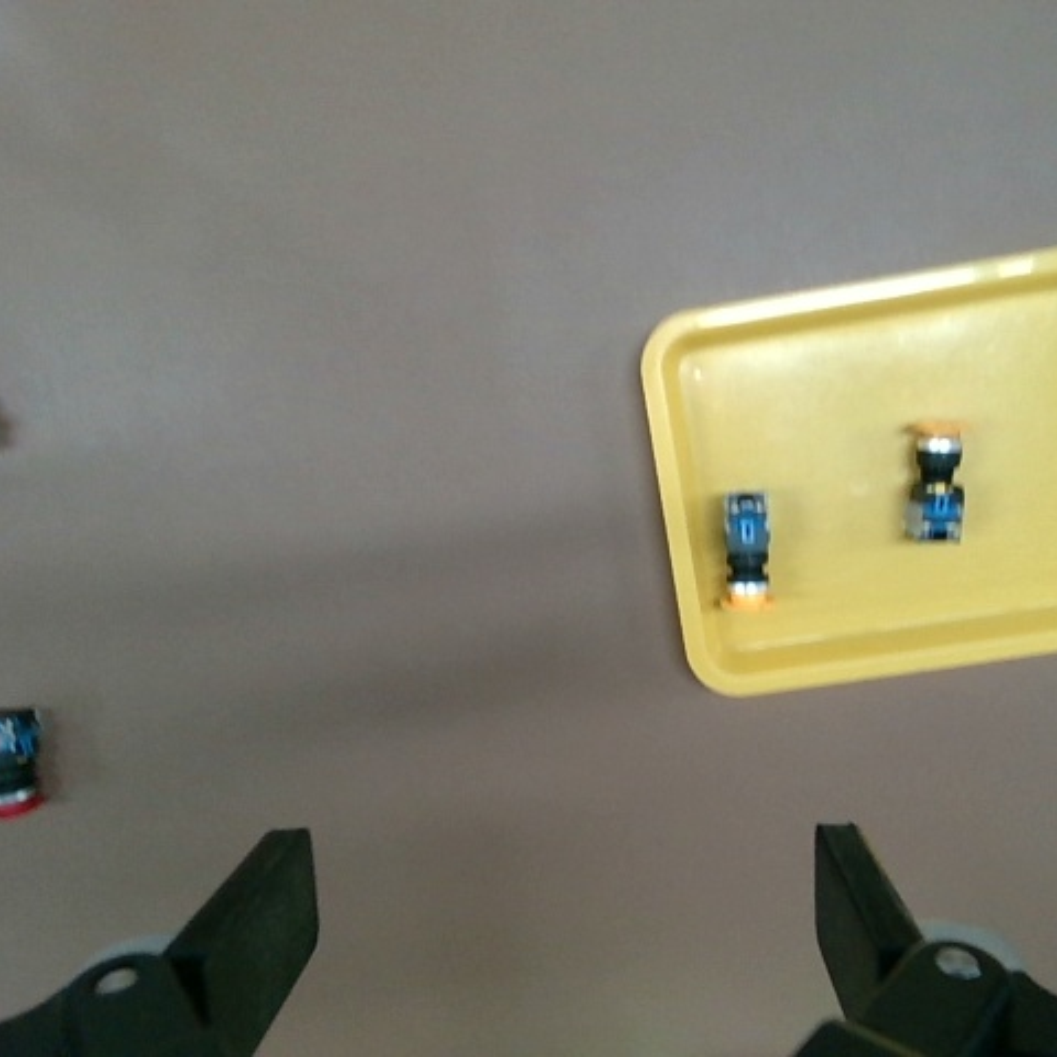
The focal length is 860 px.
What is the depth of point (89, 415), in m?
0.615
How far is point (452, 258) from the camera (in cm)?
58.4
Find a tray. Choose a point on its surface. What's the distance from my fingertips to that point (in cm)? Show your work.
Where the fingertips would meet: at (565, 842), depth ≈ 16.4 cm
Tray: at (903, 289), depth ≈ 55.4 cm
Ahead = object depth − fingertip depth = 55.4 − 16.4 = 39.0 cm
Right of the fingertips ≈ 19.5 cm
Down from the fingertips ≈ -21.8 cm
Distance = √(ahead² + right² + down²) = √(39.0² + 19.5² + (-21.8)²) = 48.7 cm
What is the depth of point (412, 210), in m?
0.580
